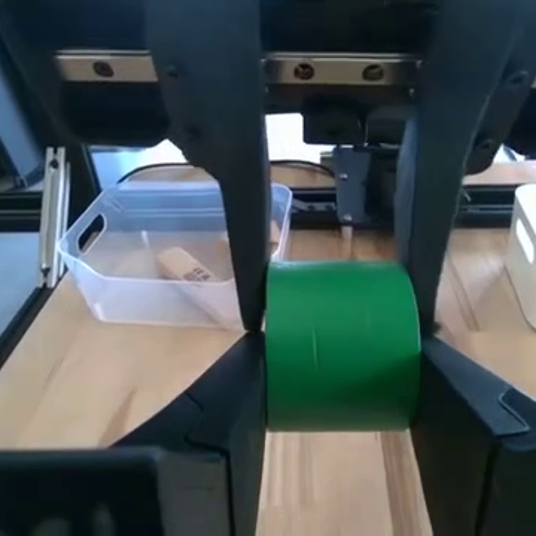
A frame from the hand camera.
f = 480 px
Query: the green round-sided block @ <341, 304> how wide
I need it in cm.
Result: 3.0
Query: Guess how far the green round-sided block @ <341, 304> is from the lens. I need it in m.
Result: 0.098
